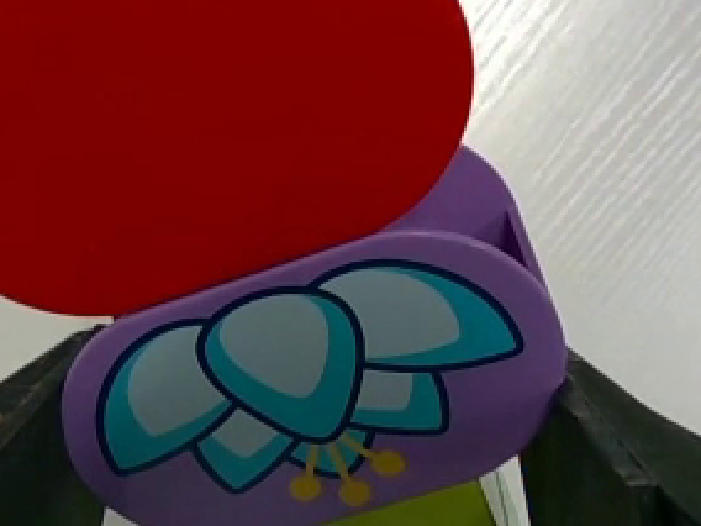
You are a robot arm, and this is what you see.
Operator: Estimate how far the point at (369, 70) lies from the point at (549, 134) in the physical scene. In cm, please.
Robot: 18.1
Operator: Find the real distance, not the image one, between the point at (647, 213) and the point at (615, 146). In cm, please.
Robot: 2.1
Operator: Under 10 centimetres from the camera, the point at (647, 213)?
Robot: no
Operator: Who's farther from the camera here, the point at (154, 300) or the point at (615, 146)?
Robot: point at (615, 146)
